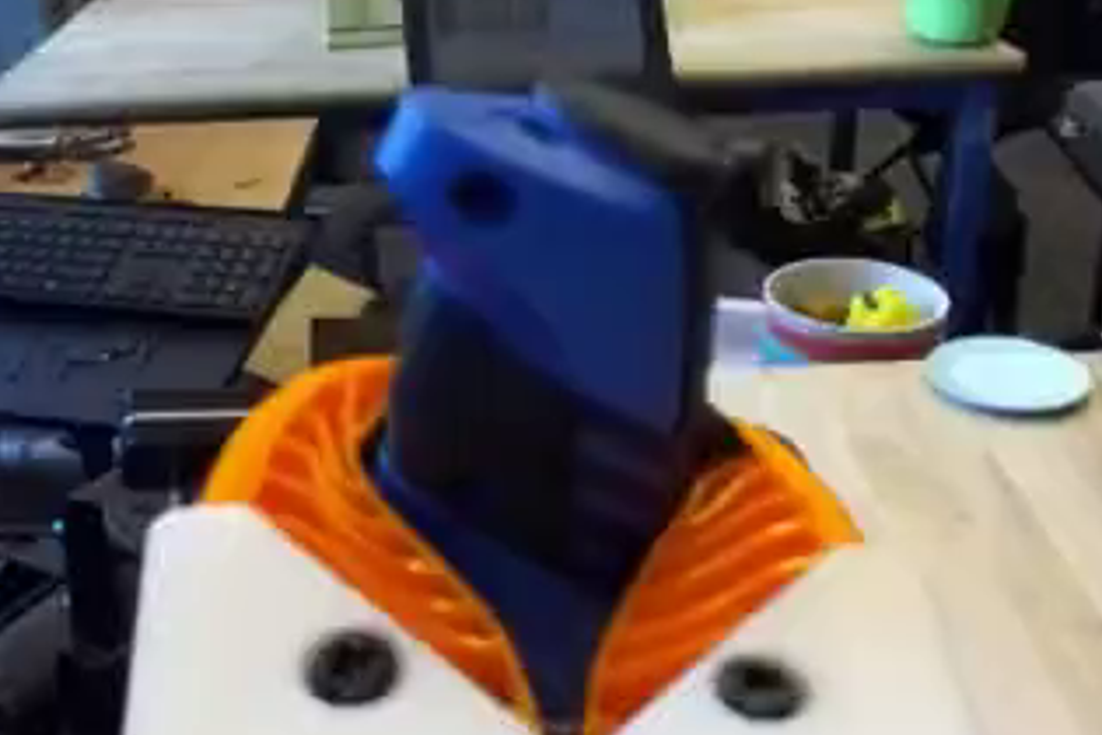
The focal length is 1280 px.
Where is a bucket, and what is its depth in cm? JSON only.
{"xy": [953, 12], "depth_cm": 234.9}
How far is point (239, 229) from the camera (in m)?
1.147
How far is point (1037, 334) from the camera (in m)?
2.773
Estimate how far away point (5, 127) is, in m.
2.188
